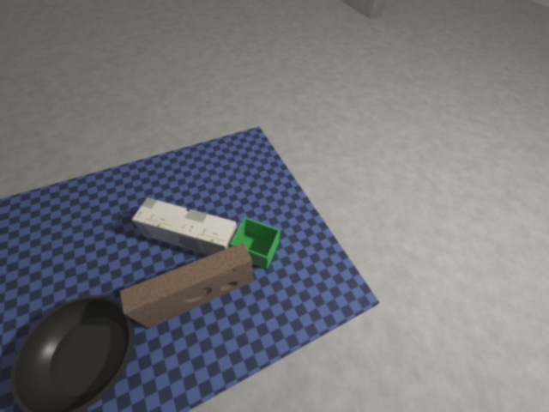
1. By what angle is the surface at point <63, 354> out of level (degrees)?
0
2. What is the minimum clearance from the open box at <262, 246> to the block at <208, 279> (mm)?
9
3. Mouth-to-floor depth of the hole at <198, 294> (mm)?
5
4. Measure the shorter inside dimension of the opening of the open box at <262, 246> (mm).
61
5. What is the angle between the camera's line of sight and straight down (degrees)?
35
